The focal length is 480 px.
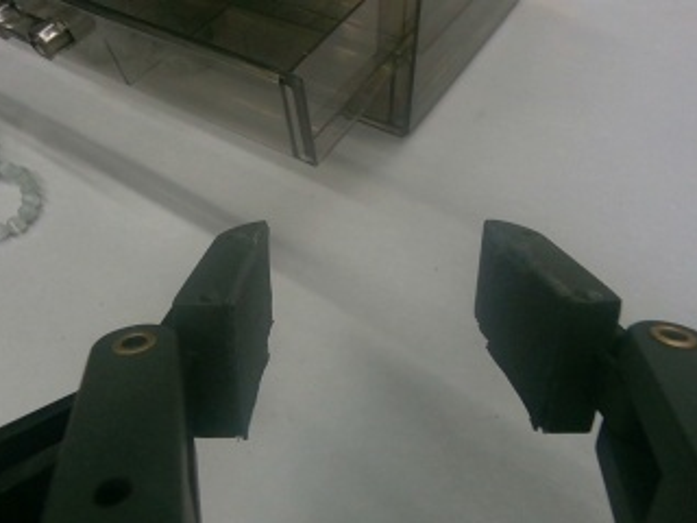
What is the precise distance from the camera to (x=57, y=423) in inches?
2.59

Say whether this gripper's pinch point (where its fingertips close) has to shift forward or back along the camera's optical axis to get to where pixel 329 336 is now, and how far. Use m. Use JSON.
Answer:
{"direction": "forward", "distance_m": 0.034}

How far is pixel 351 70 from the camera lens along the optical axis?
138 mm

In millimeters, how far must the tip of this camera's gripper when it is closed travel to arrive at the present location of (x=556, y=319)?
46

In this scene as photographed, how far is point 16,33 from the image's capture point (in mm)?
159

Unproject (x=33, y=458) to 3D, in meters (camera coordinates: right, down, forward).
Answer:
(-0.042, 0.026, 0.062)

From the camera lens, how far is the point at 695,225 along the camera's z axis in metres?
0.17

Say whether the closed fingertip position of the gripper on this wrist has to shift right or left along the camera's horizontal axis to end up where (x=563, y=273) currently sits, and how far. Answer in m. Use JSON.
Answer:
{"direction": "right", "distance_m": 0.029}

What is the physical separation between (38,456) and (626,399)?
0.08 meters

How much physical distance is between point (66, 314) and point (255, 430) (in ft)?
0.25

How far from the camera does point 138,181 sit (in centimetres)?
18.4

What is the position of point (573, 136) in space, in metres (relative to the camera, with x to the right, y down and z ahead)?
(0.092, -0.051, 0.193)

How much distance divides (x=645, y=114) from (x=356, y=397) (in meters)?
0.17

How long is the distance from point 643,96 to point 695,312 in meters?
0.11

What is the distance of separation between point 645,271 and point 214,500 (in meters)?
0.15

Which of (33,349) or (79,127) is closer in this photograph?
(33,349)

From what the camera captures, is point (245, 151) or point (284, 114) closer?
point (284, 114)

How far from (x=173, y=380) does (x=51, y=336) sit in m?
0.11

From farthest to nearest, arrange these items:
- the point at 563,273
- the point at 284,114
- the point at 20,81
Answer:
the point at 20,81
the point at 284,114
the point at 563,273

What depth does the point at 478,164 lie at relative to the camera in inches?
7.29

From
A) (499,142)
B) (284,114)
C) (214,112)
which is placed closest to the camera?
(284,114)

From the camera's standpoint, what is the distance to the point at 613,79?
213mm

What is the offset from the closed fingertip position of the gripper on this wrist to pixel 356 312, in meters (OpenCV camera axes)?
(-0.005, 0.010, 0.038)

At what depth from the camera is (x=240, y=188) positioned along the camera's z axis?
18.1 centimetres

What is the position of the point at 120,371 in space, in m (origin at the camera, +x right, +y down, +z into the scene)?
(-0.031, 0.015, 0.063)

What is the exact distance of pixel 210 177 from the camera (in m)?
0.18
